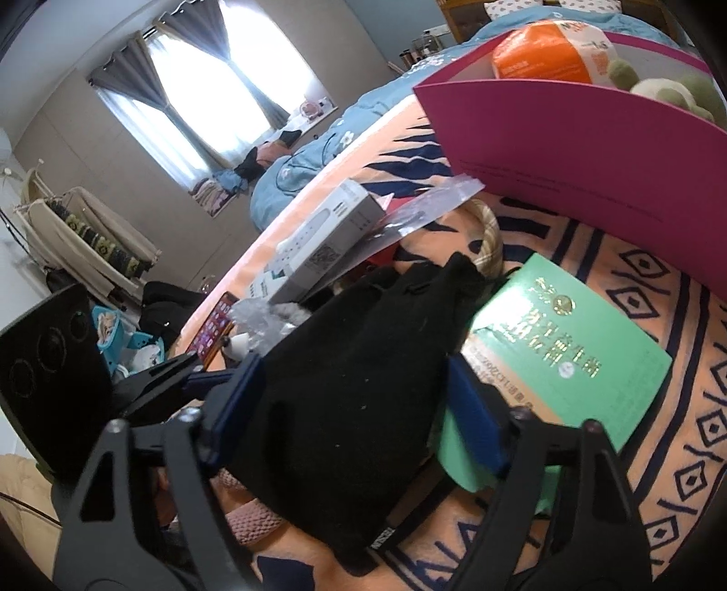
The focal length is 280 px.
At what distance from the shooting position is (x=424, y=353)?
115mm

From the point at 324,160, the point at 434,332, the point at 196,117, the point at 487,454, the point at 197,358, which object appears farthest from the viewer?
the point at 196,117

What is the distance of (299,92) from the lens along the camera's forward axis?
209.4cm

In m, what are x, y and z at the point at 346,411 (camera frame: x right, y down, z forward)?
(-0.003, 0.054, 0.110)

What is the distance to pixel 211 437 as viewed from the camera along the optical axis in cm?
6.5

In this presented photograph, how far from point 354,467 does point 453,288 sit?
0.098m

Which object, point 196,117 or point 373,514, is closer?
point 373,514

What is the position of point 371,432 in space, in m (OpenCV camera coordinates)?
(0.008, 0.059, 0.100)

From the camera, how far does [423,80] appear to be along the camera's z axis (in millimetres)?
180

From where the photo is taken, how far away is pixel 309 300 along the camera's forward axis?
0.784 feet

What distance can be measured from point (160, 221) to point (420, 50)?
8.249 ft

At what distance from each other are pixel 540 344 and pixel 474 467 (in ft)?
0.205

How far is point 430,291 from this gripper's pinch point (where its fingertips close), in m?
0.052

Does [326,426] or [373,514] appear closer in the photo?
[373,514]

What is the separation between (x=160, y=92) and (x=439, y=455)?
8.843 ft

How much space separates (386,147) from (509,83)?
28.8 cm

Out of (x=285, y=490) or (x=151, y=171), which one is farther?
(x=151, y=171)

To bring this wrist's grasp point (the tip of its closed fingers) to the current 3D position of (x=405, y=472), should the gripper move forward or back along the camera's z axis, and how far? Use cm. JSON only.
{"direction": "back", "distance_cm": 3.8}

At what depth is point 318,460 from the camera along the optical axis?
102 millimetres

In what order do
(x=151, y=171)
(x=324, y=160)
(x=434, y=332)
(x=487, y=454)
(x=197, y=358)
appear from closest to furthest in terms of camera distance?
(x=487, y=454) < (x=434, y=332) < (x=197, y=358) < (x=324, y=160) < (x=151, y=171)

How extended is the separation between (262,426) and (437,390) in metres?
0.085

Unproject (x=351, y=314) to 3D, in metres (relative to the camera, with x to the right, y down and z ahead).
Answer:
(0.000, 0.017, 0.158)

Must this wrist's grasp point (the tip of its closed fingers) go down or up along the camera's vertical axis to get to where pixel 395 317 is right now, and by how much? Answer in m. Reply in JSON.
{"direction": "up", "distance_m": 0.020}

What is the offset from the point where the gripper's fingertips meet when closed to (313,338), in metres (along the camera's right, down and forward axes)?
(-0.023, -0.007, 0.024)

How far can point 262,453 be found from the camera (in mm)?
113

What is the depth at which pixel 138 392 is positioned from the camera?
0.132m

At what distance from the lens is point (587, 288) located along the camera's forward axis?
0.347 feet
